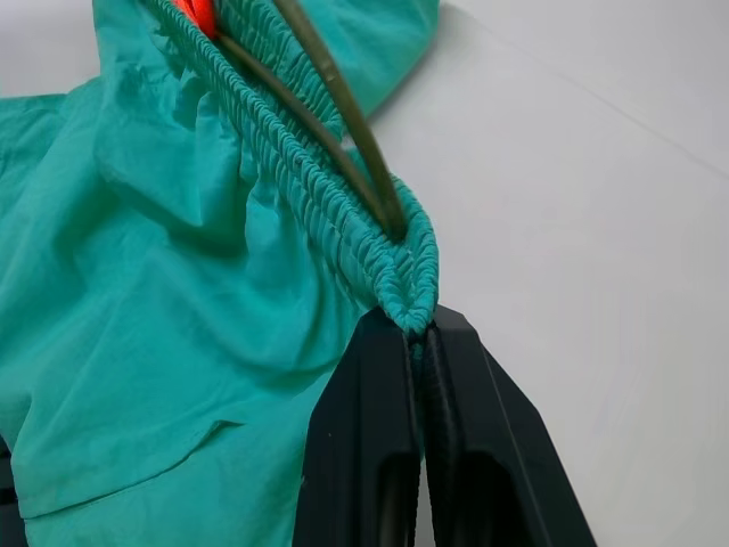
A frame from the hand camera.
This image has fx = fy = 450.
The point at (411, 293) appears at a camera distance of 84 millimeters.
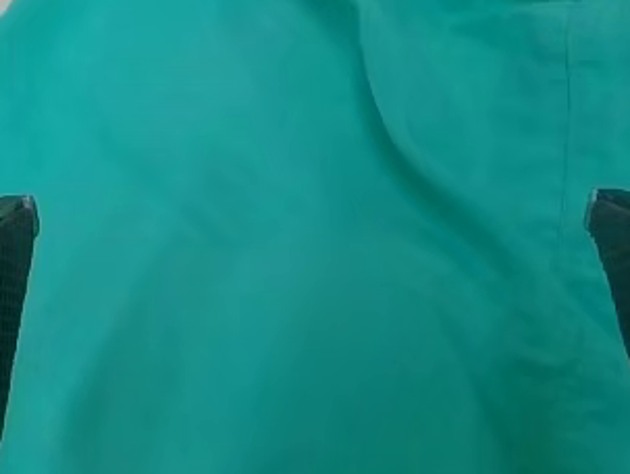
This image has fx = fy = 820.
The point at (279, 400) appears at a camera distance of 168 millimeters.
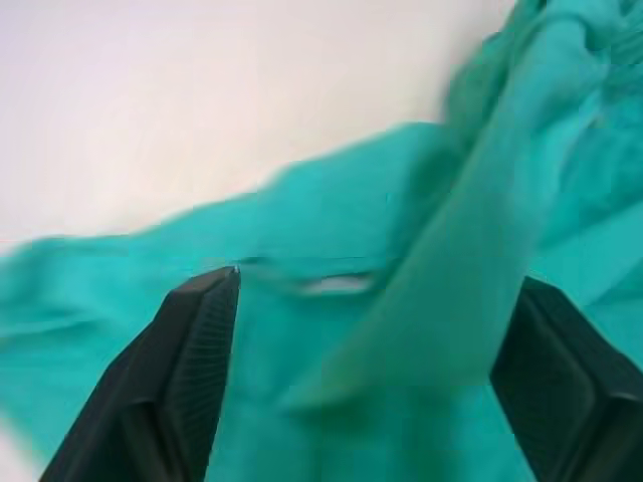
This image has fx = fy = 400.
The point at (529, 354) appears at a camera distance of 74 millimeters.
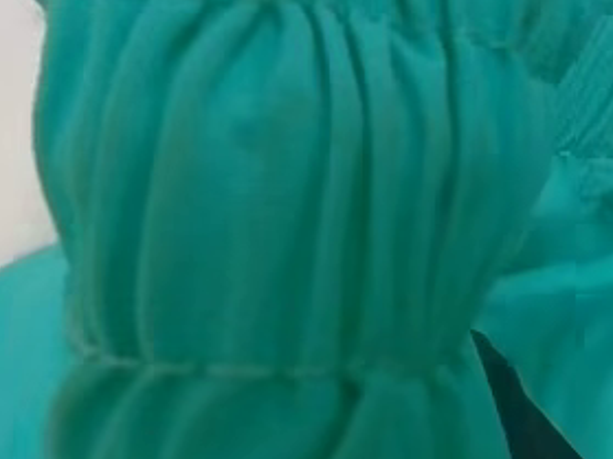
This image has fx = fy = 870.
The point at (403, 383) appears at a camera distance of 63 millimeters.
